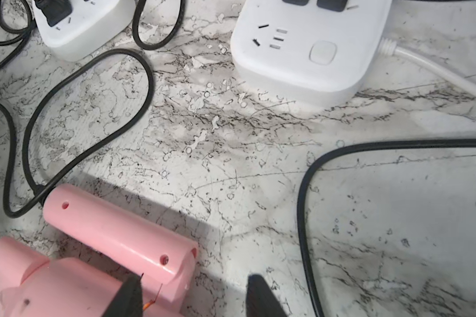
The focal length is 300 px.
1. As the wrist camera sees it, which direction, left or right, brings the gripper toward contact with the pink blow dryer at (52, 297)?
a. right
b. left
b
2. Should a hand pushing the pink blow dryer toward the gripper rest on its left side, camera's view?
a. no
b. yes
b
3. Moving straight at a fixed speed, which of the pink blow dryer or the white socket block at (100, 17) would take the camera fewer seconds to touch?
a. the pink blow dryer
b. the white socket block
a
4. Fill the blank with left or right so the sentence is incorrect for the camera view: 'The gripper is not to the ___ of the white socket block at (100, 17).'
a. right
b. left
a
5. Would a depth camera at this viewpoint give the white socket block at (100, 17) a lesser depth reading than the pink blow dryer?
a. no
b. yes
a
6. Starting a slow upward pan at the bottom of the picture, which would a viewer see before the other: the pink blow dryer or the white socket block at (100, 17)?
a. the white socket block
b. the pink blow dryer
b
